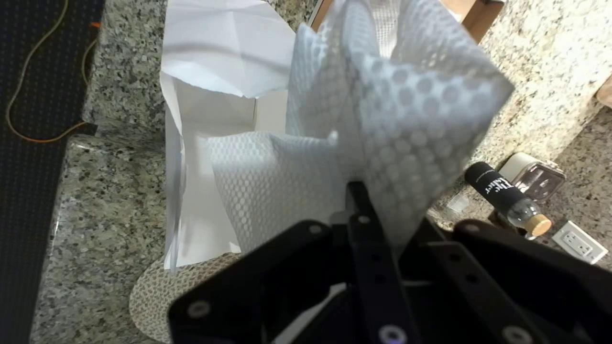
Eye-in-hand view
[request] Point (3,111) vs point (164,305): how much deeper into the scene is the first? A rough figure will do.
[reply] about 0.5 meters
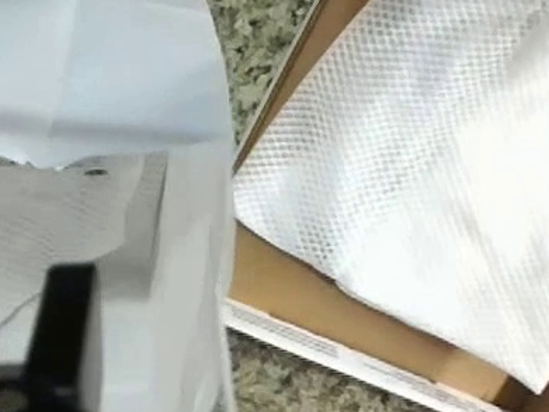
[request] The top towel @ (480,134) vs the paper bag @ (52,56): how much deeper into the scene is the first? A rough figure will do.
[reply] about 0.3 meters
